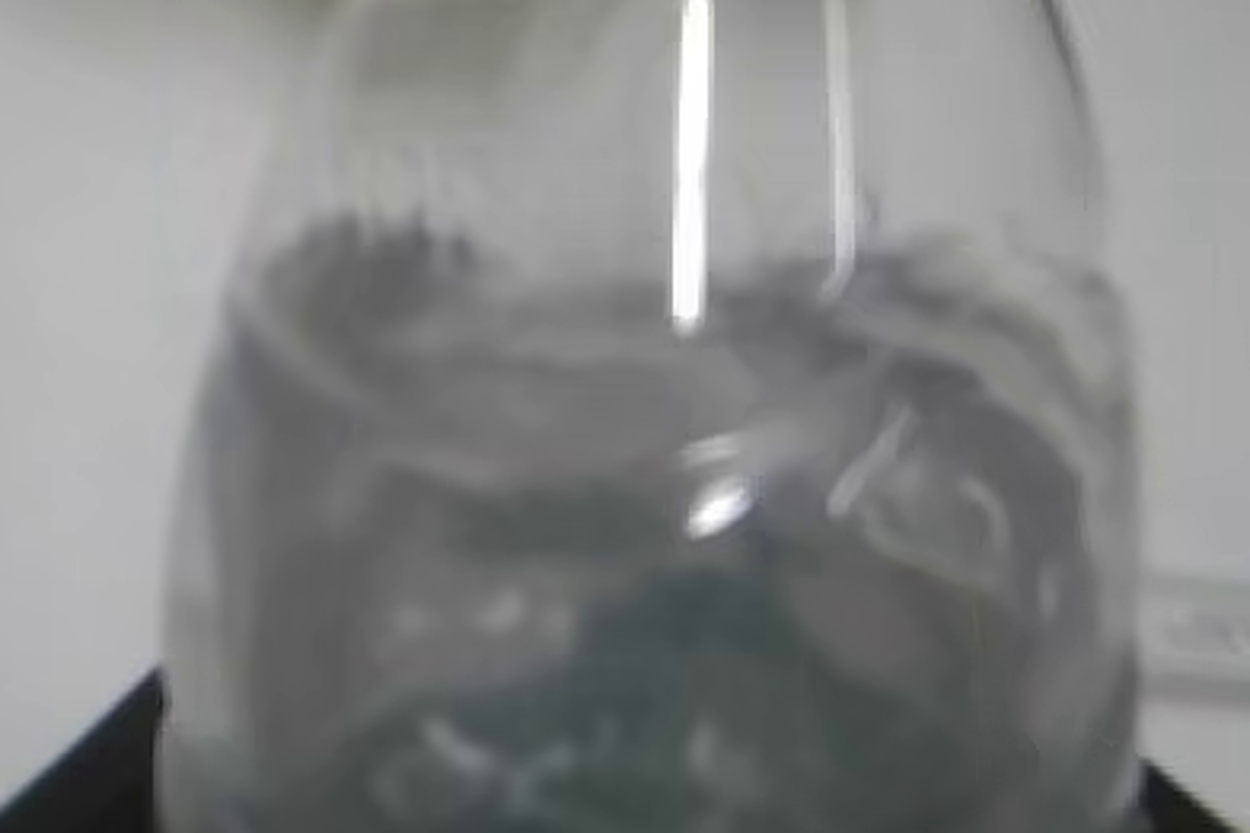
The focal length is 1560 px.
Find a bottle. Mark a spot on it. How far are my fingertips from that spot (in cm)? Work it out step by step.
Where the fingertips would meet: pixel (597, 808), depth ~ 12.0 cm
Bottle: pixel (683, 359), depth ~ 25.1 cm
Ahead = object depth - fingertip depth = 25.1 - 12.0 = 13.1 cm
Right of the fingertips ~ 1.7 cm
Down from the fingertips ~ -3.3 cm
Straight-line distance = sqrt(ahead**2 + right**2 + down**2) = sqrt(13.1**2 + 1.7**2 + (-3.3)**2) = 13.6 cm
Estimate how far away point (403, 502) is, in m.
0.226
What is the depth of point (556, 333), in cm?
25.0
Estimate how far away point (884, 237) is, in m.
0.263
